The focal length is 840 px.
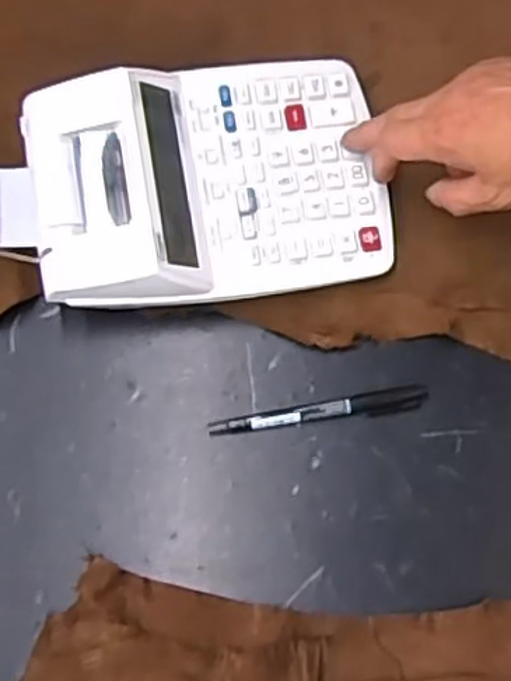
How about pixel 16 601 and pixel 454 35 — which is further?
pixel 454 35

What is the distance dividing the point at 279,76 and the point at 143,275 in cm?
17.5

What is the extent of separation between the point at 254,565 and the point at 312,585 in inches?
1.53

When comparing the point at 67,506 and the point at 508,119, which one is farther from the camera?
the point at 67,506

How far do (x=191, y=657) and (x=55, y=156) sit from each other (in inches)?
12.66

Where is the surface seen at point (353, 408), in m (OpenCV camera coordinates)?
(0.063, 0.044, 0.538)

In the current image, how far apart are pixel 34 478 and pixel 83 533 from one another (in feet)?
0.158

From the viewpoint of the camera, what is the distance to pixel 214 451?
0.537m

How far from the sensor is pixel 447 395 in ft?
1.781

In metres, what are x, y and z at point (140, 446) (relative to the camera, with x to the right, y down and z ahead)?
(-0.073, 0.068, 0.543)

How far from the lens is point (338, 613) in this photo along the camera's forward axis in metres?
0.507

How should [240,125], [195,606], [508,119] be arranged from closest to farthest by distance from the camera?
[508,119] < [195,606] < [240,125]

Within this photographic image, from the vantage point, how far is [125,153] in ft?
1.812

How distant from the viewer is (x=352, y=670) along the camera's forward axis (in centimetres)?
49.3

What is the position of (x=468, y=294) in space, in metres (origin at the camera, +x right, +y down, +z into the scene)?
(0.141, -0.030, 0.554)

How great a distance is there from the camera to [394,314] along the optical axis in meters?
0.555

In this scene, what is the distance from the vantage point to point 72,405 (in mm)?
561

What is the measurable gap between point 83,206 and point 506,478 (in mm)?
317

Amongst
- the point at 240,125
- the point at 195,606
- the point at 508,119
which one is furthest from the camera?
the point at 240,125

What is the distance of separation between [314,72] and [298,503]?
0.953ft

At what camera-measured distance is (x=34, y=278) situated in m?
0.578

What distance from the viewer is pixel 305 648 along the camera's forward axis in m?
0.493

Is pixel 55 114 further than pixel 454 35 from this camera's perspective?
No
